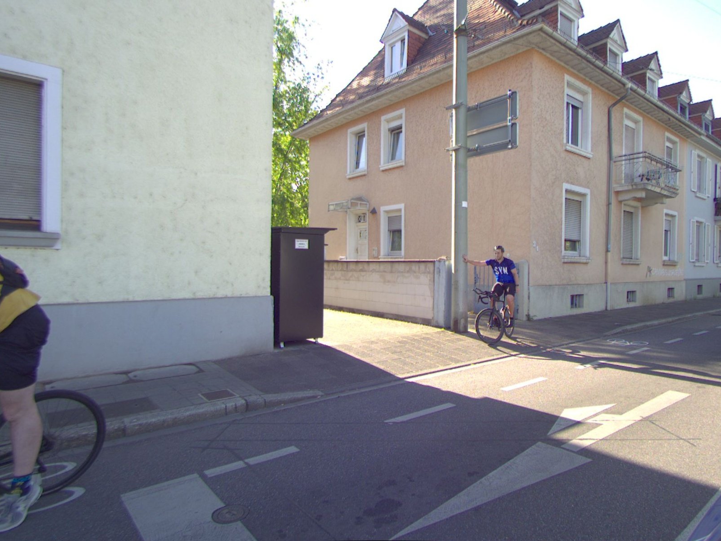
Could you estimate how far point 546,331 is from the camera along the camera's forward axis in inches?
394

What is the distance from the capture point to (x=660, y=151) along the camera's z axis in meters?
17.4

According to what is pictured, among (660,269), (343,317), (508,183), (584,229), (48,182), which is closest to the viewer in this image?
(48,182)

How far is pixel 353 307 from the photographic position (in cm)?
1255

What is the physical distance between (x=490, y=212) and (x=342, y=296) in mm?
4953

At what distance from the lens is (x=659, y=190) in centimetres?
1545

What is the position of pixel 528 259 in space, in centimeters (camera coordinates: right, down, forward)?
(452, -29, 1182)

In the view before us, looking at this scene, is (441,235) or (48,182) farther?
(441,235)

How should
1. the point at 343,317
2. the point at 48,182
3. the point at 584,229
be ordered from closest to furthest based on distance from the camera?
the point at 48,182 → the point at 343,317 → the point at 584,229

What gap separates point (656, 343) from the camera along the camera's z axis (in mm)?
8821

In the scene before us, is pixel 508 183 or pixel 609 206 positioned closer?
pixel 508 183

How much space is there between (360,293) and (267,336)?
210 inches

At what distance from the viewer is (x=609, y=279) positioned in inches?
579

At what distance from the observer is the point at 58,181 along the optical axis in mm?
5592

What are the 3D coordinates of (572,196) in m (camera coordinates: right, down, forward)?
(6.63, -2.21, 13.60)

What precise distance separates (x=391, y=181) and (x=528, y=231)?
236 inches

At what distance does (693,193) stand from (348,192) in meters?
16.1

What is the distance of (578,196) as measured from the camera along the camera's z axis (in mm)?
13777

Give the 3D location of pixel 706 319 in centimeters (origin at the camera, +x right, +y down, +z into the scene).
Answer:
(1031, 141, 1283)

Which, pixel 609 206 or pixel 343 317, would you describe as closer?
pixel 343 317

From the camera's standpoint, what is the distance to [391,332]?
8.91 metres

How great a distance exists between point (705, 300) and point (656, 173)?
23.6ft

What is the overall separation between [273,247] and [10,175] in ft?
11.6
